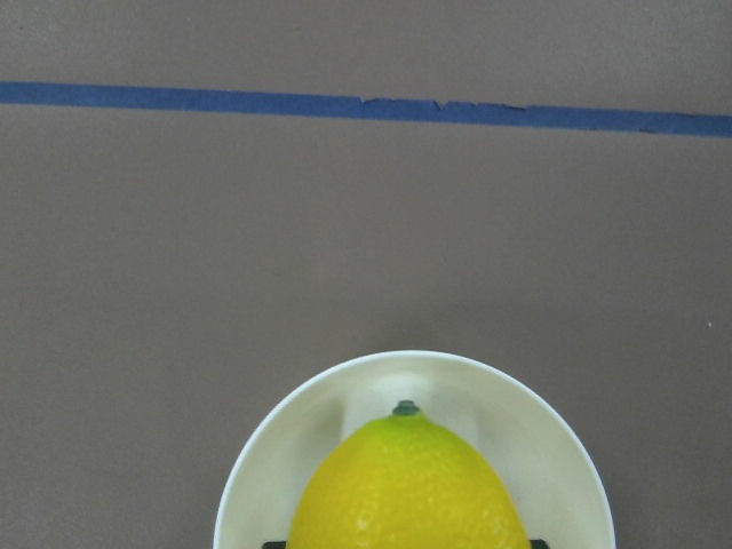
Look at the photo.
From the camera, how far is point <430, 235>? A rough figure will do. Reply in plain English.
Close to 22 centimeters.

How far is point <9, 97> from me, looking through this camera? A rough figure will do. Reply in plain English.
Point <9, 97> sits about 22 centimeters away.

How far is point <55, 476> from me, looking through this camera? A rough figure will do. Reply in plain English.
The camera is 20 centimeters from point <55, 476>.

